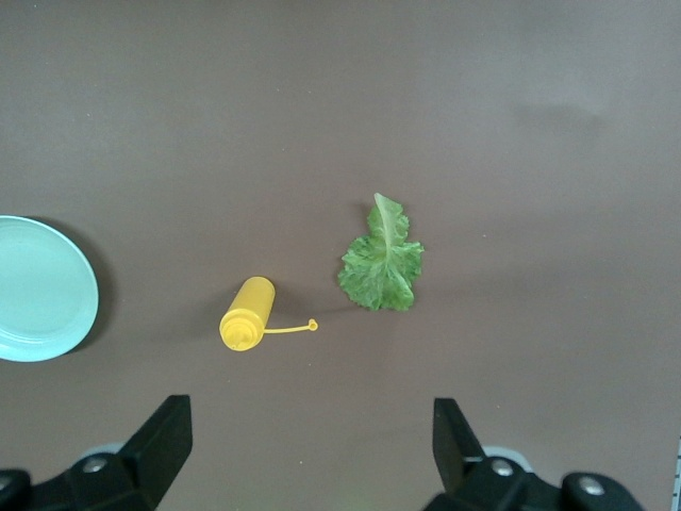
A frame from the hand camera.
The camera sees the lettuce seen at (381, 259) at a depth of 22.4 inches.
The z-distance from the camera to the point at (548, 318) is 24.7 inches.
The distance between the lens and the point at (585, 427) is 26.7 inches.
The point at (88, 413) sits 23.8 inches from the camera.
